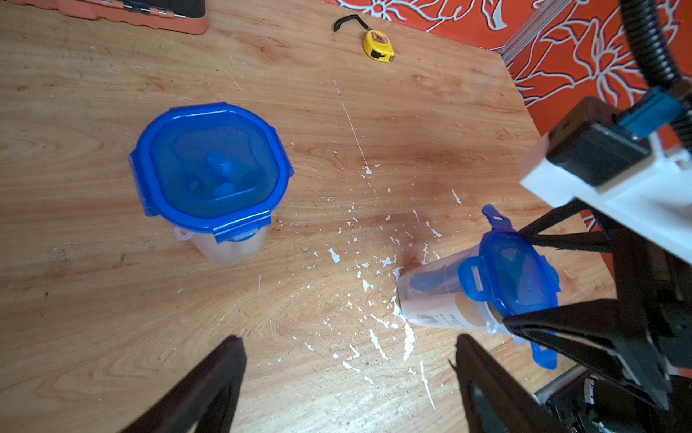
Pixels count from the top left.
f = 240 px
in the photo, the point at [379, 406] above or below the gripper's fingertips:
below
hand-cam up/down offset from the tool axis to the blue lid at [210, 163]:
4.4cm up
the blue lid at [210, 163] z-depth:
15.0cm
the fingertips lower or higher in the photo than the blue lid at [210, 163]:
lower
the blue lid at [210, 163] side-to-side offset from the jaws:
8.7cm left
